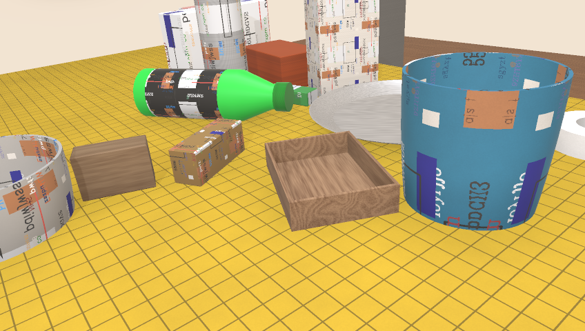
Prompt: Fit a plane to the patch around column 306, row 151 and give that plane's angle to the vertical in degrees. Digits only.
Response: 0

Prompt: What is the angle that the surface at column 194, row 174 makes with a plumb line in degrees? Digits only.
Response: 0

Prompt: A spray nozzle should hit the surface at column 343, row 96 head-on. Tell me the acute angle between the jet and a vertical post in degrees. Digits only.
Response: 23

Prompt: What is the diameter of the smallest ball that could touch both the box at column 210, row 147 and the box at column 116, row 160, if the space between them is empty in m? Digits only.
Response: 0.015

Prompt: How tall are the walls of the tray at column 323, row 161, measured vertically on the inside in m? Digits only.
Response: 0.019

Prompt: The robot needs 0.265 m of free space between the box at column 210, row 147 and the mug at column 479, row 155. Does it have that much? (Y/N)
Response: N

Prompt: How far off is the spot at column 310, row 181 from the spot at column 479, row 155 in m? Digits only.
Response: 0.128

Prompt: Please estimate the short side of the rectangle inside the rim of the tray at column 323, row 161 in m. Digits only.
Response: 0.068

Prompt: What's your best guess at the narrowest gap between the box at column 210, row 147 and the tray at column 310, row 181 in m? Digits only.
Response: 0.034

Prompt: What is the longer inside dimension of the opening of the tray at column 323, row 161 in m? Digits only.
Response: 0.096

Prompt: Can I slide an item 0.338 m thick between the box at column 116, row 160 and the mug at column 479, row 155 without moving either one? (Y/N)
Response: N

